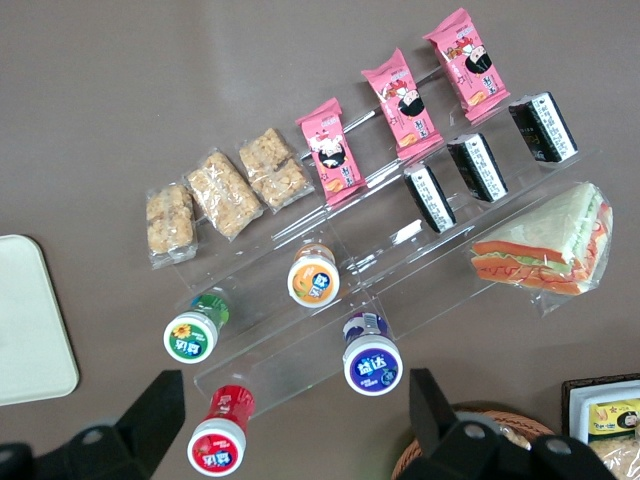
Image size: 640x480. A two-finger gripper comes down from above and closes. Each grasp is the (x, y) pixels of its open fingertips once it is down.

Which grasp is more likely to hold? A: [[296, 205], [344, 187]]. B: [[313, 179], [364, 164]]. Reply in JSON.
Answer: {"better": "B", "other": "finger_hits_object"}

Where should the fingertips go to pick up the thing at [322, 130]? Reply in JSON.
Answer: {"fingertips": [[308, 166], [356, 147]]}

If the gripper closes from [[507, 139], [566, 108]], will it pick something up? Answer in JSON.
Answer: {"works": true}

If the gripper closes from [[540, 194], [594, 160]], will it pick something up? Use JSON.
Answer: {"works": false, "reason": "misses"}

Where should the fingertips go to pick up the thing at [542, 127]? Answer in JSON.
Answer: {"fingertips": [[509, 128], [576, 139]]}

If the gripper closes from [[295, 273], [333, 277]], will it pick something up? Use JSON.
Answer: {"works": false, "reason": "too_narrow"}

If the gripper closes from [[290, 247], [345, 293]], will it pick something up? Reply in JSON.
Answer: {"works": true}

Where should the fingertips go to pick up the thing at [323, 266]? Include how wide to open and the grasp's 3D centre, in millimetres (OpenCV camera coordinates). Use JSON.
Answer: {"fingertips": [[281, 270], [346, 280]], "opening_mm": 74, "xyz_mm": [-11, 40, 437]}

